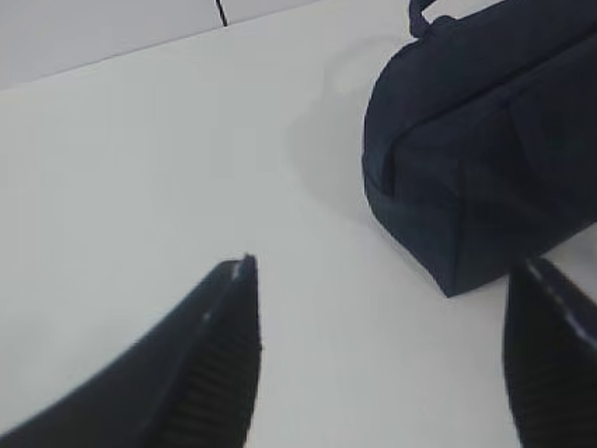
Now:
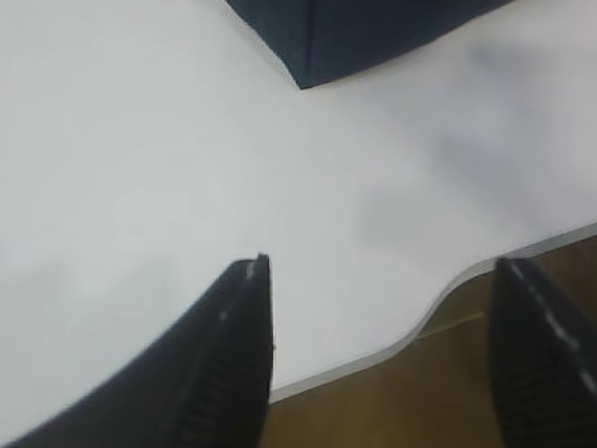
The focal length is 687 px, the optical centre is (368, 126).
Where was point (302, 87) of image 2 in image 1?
[448, 296]
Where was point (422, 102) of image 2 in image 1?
hidden
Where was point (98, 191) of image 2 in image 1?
[306, 392]
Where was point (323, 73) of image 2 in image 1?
[465, 285]
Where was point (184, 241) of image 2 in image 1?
[376, 436]
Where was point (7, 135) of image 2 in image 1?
hidden
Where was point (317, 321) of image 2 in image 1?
out of view
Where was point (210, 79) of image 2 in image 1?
[376, 289]
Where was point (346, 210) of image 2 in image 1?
[498, 406]
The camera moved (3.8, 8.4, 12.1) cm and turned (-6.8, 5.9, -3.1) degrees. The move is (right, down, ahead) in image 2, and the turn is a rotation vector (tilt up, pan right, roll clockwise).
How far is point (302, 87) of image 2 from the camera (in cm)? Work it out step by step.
Match in image 1: (448, 296)
Lens distortion: small
With the camera's turn undone = (448, 296) rotated by (6.8, -5.9, 3.1) degrees = (369, 213)
Parallax in y = 213 − 87 = 126 px
Pixels from centre = 213 − 126 = 87 px
Depth = (focal length × move down − pixels from centre × move ahead) / parallax = (687 × 8.4 − 87 × 12.1) / 126 = (5770.8 − 1052.7) / 126 = 4718.1 / 126 = 37.4 cm
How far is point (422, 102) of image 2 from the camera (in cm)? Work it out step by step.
Match in image 1: hidden, so can't triangulate
Depth by eye ≈ 37.8 cm
